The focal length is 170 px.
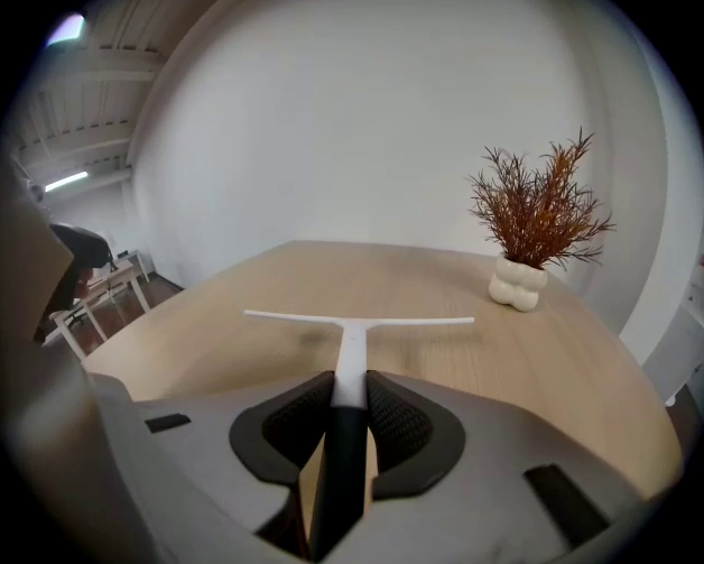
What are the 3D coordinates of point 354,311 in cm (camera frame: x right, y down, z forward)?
(0.4, 4.5, 25.9)

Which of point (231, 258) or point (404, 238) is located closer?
point (404, 238)

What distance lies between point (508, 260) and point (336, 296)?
299mm

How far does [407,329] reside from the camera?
21.6 centimetres

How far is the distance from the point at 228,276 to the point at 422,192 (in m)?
0.642

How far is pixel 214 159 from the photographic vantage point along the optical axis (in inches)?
28.63

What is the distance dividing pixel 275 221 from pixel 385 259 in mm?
608

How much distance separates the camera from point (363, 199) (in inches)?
22.86

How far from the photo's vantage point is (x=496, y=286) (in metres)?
0.244

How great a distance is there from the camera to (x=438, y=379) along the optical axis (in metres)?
0.146

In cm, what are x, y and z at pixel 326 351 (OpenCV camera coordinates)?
(-2.9, 8.1, 18.9)

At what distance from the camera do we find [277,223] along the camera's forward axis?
768mm

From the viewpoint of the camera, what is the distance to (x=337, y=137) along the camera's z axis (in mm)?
505

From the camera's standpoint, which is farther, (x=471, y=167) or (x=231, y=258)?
(x=231, y=258)

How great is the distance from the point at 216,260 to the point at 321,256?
3.869 ft

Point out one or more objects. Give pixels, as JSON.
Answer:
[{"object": "small white pot", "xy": [518, 286]}]

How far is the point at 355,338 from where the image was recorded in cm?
13.1

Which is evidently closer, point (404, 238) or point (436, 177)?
point (436, 177)
